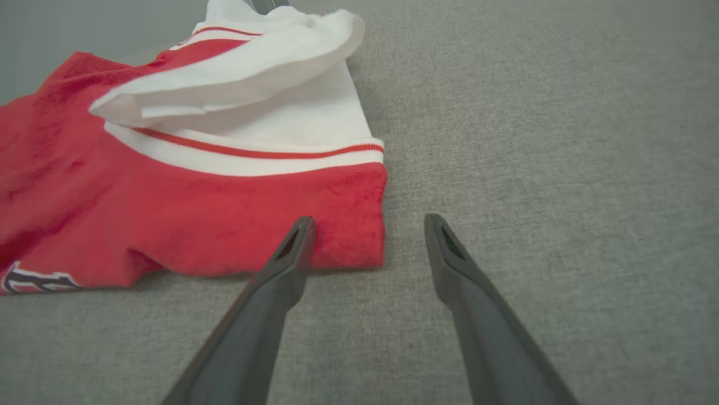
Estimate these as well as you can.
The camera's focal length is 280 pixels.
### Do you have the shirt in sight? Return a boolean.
True

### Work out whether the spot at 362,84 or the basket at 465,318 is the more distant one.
I don't see any basket in this image.

